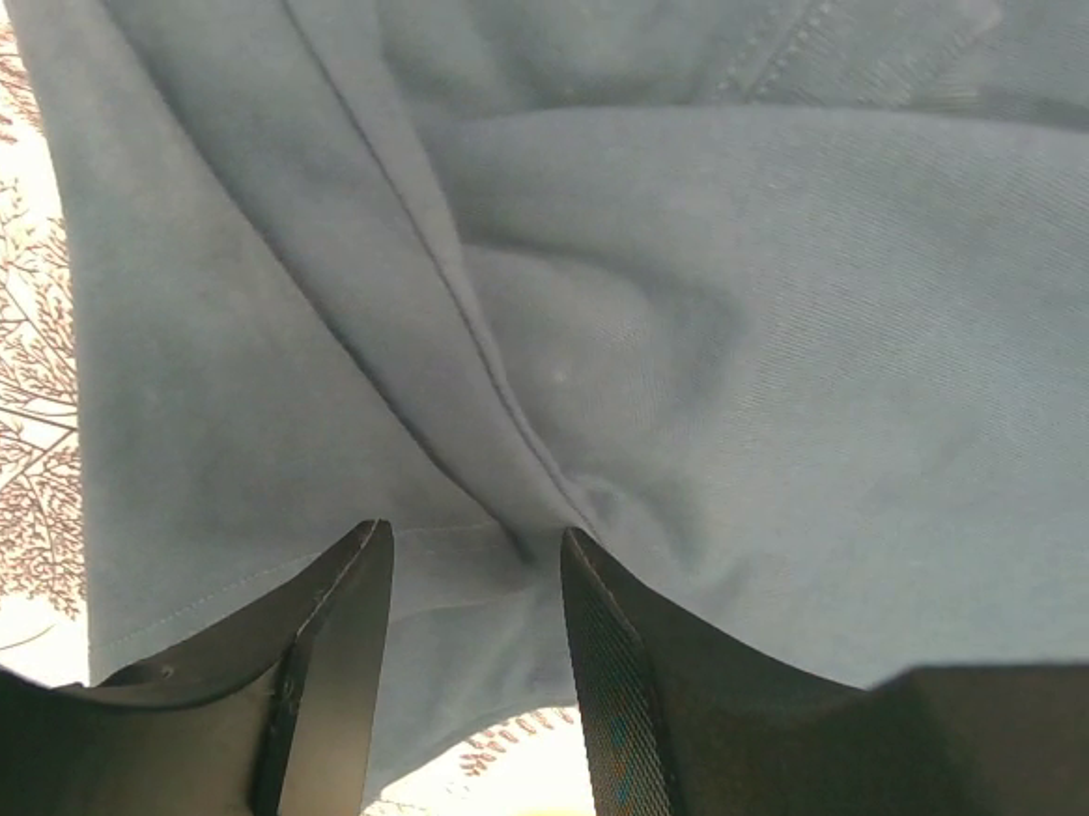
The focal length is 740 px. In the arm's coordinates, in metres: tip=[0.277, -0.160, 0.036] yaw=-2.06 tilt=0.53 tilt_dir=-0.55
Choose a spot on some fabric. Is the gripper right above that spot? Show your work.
Fabric: pixel (705, 284)
Where the gripper would land: (467, 495)
Gap right in the picture ≈ 0.048 m
Gap up in the picture ≈ 0.050 m
Picture right, in the arm's axes = (cos(yaw), sin(yaw)) = (cos(-2.06), sin(-2.06)) = (-0.470, -0.883)
Picture up, in the arm's axes = (-sin(yaw), cos(yaw)) = (0.883, -0.470)
Move = gap right × picture right + gap up × picture up = 0.048 × (-0.470, -0.883) + 0.050 × (0.883, -0.470) = (0.022, -0.066) m
Target = tip + move = (0.277, -0.160) + (0.022, -0.066) = (0.299, -0.226) m
Distance to move = √(0.022² + (-0.066)²) = 0.070 m
Lined up (within 0.02 m)? 0.070 ≥ 0.02, so no
